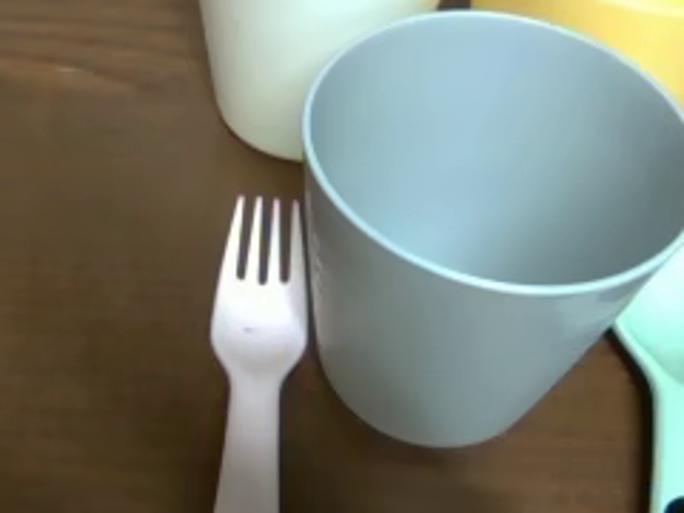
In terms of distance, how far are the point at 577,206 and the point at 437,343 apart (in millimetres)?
57

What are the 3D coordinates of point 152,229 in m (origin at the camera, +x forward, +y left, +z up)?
(0.268, 0.056, 0.008)

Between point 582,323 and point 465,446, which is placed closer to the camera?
point 582,323

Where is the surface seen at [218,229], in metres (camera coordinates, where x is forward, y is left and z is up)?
(0.271, 0.037, 0.008)

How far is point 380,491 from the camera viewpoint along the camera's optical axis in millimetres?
229

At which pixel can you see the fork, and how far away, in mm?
[243, 477], 222 mm

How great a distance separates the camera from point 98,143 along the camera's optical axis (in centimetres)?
28.7

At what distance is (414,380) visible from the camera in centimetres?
20.4

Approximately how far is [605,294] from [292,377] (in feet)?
0.32

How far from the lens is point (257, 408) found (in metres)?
0.23

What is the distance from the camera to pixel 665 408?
0.24 metres

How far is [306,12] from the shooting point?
232mm

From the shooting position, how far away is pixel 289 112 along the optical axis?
0.27m

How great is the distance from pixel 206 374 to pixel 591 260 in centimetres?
9.8

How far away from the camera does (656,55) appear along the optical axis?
229 mm

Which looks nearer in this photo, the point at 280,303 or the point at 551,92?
the point at 551,92

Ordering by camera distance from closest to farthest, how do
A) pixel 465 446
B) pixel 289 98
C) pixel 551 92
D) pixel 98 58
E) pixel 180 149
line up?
pixel 551 92
pixel 465 446
pixel 289 98
pixel 180 149
pixel 98 58

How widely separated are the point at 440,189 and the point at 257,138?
69 millimetres
